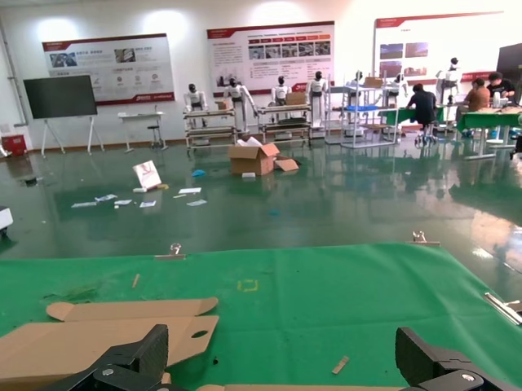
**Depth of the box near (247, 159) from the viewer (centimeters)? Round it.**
441cm from the camera.

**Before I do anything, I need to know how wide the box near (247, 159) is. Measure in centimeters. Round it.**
It measures about 35cm.

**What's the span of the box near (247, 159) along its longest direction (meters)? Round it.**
I'd say 0.61m.

